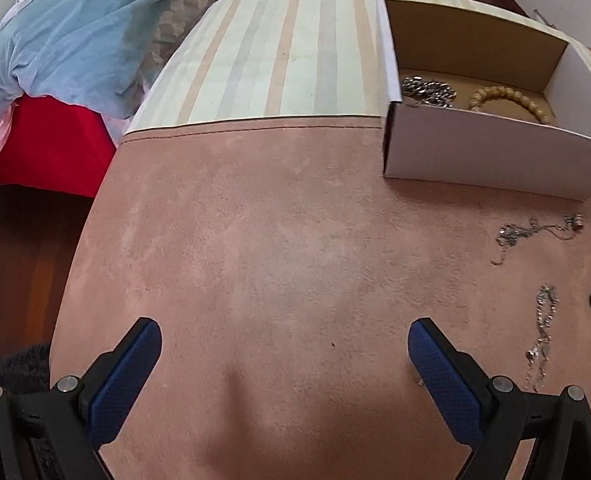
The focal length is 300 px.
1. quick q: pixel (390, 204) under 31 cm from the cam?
yes
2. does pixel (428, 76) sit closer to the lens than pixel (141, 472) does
no
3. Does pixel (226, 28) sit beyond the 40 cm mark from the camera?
no
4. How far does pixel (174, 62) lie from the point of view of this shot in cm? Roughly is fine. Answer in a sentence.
The camera is 28 cm from pixel (174, 62).
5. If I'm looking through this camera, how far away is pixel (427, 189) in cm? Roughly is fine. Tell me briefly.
18 cm from the camera.
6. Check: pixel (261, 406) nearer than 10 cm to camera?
no
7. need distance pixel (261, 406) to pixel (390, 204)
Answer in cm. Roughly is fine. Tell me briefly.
Somewhere around 14 cm.
